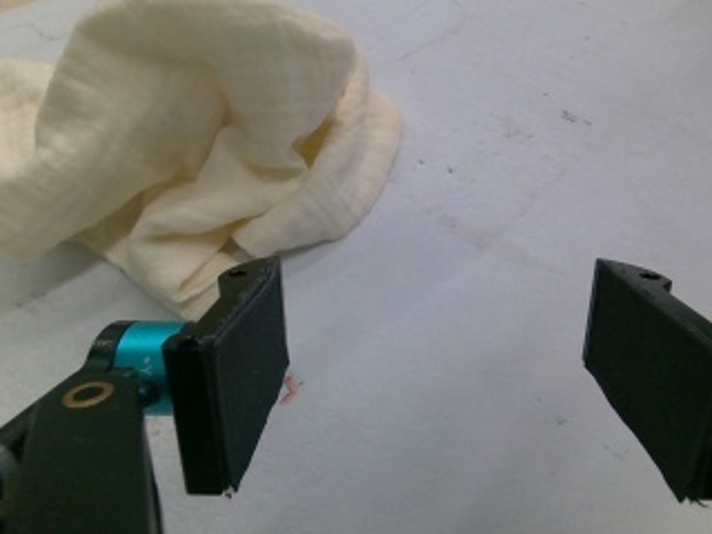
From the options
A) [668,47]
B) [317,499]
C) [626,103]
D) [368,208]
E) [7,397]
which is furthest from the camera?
[668,47]

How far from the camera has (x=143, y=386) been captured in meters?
0.079

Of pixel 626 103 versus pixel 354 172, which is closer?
pixel 354 172

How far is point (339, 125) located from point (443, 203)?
5.5cm

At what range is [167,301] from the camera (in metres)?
0.182

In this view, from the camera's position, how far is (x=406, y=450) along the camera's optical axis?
147 mm

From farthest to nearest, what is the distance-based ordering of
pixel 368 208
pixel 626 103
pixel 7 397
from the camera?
pixel 626 103 > pixel 368 208 > pixel 7 397

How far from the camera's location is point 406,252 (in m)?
0.193

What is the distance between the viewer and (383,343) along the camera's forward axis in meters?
0.169

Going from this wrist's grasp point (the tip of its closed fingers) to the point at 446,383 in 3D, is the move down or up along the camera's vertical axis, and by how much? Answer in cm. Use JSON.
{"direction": "down", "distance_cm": 3.1}

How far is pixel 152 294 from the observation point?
186mm

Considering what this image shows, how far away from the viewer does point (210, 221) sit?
17.8 centimetres

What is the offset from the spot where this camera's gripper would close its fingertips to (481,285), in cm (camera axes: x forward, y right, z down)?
(6.8, 3.0, 0.0)

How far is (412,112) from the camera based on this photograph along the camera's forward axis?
24.9 cm

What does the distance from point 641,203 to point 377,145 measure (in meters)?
0.121

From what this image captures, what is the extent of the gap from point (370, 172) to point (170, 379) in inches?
6.26

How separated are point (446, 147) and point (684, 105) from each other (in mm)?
131

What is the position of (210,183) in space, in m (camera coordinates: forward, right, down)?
(0.187, -0.055, -0.032)

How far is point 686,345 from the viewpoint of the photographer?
0.070 metres

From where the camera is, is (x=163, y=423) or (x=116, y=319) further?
(x=116, y=319)

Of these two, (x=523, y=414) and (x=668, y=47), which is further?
(x=668, y=47)

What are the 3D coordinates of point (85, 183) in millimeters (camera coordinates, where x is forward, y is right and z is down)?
(165, -89, -28)

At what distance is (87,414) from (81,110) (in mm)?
131

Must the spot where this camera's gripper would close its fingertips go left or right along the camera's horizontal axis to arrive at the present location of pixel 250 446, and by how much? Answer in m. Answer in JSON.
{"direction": "left", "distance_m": 0.035}

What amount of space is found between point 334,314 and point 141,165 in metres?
0.087

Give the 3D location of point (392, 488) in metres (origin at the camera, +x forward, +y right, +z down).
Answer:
(0.140, 0.011, 0.065)

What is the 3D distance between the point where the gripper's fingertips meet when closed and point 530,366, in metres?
0.068
